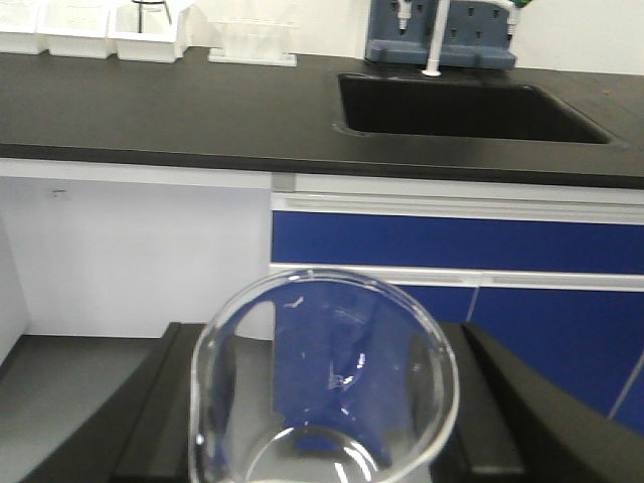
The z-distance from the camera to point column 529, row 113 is 125.7 centimeters.
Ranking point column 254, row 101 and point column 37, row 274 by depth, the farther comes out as point column 37, row 274.
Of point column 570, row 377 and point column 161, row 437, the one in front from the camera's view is point column 161, row 437.
